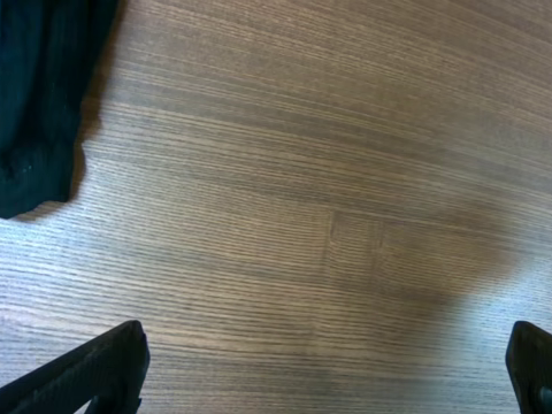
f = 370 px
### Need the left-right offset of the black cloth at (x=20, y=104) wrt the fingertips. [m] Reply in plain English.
The TCP must translate sideways to align with the black cloth at (x=20, y=104), by 0.141 m to the left.

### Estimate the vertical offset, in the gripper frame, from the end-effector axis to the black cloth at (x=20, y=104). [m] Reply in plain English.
The TCP, moving up or down in the gripper's frame to center on the black cloth at (x=20, y=104), needs to go 0.041 m up.

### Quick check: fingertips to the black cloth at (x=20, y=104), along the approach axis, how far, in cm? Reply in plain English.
Moving straight along its axis, the tool tip reaches the level of the black cloth at (x=20, y=104) after 10.1 cm.

